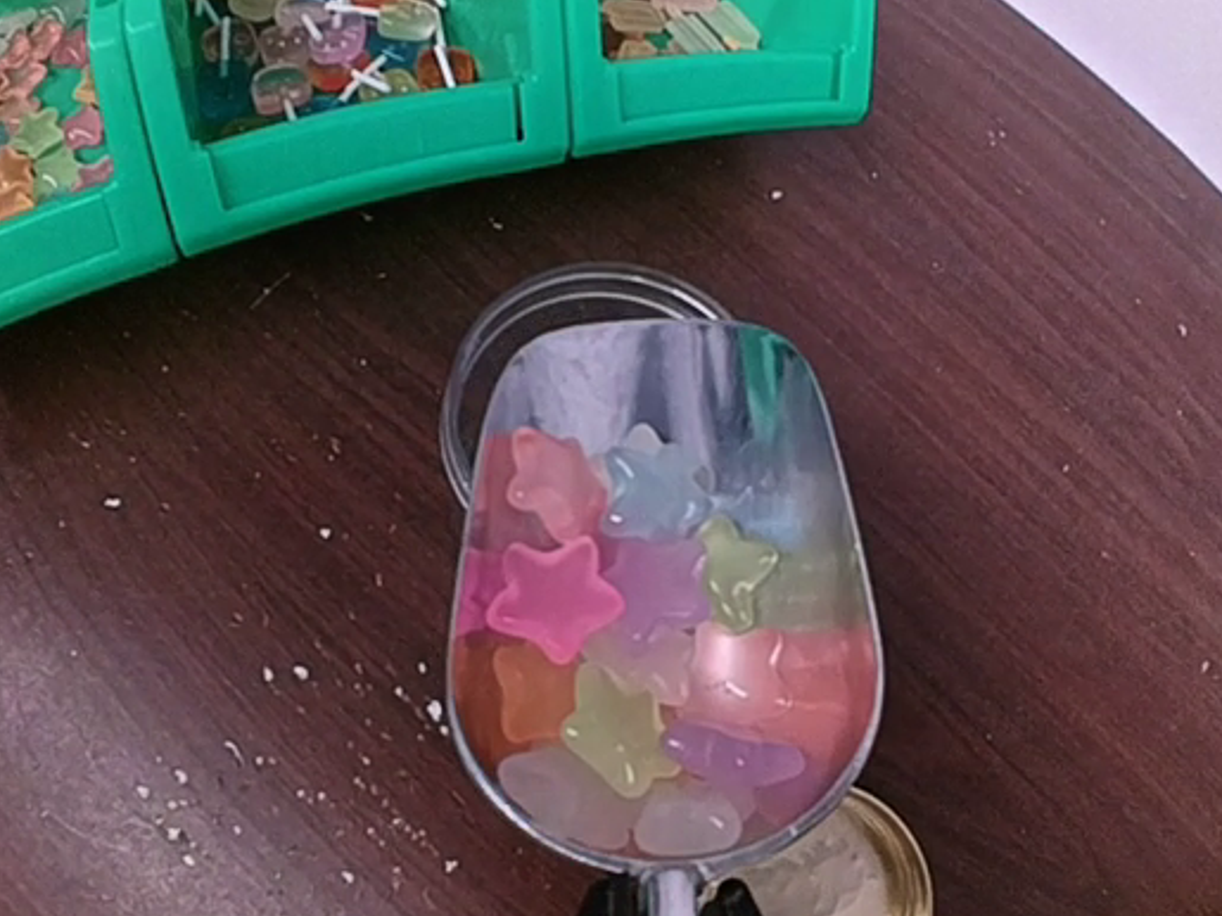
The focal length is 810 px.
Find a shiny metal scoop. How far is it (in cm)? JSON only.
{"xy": [670, 663], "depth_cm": 10.3}
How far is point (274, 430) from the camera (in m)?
0.232
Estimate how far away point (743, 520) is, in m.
0.114
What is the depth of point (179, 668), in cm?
20.1
